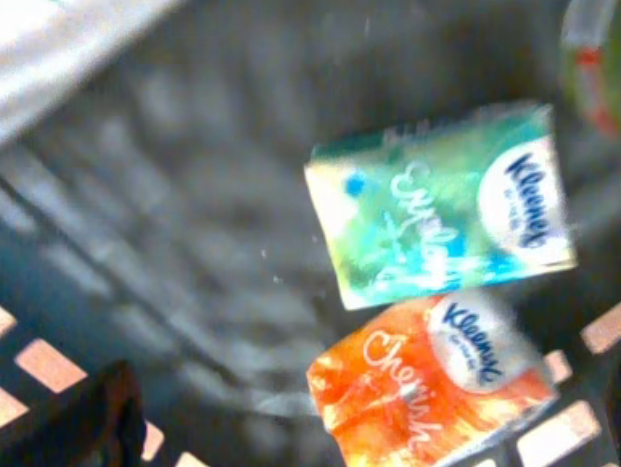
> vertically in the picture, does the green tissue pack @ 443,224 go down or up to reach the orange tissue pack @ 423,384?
down
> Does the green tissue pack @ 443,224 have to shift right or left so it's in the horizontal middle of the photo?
left
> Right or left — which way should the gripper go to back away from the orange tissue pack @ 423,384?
left
